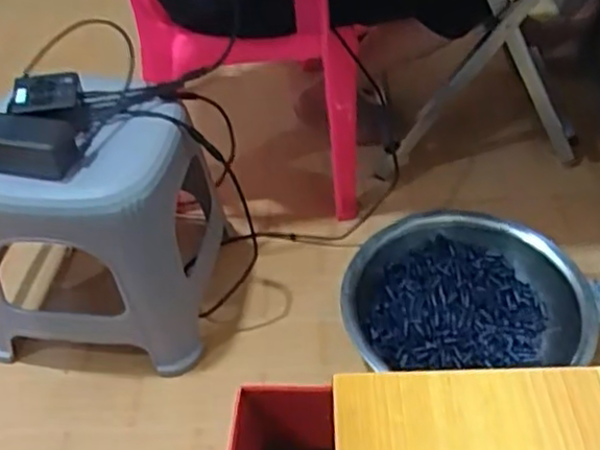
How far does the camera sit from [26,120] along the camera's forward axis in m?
0.877

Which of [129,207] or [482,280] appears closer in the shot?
[129,207]

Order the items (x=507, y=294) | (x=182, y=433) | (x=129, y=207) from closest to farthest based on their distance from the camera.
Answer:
(x=129, y=207) → (x=182, y=433) → (x=507, y=294)

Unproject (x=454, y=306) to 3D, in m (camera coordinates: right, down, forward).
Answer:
(0.239, 0.126, 1.124)

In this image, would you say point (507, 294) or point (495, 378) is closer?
point (495, 378)

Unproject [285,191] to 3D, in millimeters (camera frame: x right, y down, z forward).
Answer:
(-26, -60, 1310)

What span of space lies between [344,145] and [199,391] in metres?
0.507

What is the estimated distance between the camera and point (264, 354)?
1065 millimetres

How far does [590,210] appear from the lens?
1.261 m

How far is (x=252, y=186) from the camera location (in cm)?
132.6

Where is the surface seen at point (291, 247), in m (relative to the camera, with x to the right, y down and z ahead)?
(-0.013, 0.037, 1.191)

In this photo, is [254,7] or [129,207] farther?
[254,7]

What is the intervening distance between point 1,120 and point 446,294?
0.667 meters

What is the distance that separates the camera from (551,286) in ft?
3.535

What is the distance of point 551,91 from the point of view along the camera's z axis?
151.0 cm

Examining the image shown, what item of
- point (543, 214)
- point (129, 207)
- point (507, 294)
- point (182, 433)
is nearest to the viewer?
point (129, 207)

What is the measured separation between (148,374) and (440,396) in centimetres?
69.7

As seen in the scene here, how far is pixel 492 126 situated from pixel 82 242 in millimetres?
820

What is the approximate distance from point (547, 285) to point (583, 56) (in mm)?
643

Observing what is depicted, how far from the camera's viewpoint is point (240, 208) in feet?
4.185

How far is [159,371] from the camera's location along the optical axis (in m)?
1.033

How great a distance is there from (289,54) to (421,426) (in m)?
0.752

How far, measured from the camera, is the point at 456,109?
1389 mm
